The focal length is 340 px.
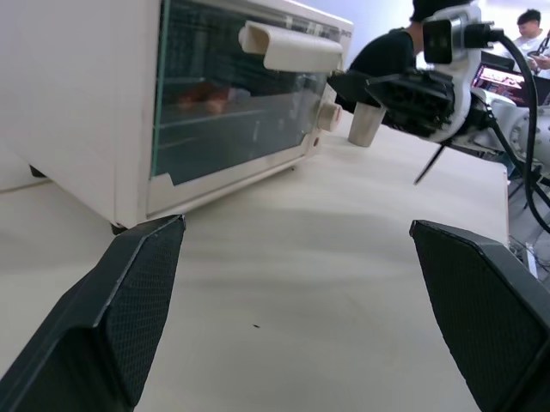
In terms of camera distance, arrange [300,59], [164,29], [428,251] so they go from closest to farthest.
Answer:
[428,251]
[164,29]
[300,59]

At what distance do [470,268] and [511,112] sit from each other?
1.082 feet

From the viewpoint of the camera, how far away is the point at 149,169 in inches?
8.78

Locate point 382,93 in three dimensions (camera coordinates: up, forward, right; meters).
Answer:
(0.107, 0.314, 0.100)

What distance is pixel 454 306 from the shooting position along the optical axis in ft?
0.259

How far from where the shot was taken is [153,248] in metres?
0.077

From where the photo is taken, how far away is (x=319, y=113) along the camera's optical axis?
16.34 inches

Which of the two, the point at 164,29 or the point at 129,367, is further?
the point at 164,29

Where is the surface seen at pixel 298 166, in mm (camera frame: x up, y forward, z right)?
(57, 470, 32)

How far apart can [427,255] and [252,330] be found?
153mm

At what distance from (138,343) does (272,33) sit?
0.756ft

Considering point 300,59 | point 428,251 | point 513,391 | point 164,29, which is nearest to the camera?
point 513,391

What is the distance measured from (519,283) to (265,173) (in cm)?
31.0

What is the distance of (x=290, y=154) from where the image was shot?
15.67 inches

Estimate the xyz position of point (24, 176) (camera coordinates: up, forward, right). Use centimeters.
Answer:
(2.9, 31.1, -23.3)

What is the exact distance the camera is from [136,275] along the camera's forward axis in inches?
2.66

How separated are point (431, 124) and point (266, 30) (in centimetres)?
17.3

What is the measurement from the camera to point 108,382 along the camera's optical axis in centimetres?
6.1

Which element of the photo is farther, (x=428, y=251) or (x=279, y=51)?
(x=279, y=51)

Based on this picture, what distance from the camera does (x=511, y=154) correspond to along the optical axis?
1.071 ft

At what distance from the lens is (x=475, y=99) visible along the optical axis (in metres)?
0.321

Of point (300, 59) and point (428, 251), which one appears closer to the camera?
point (428, 251)

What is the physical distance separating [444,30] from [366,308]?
23.9cm
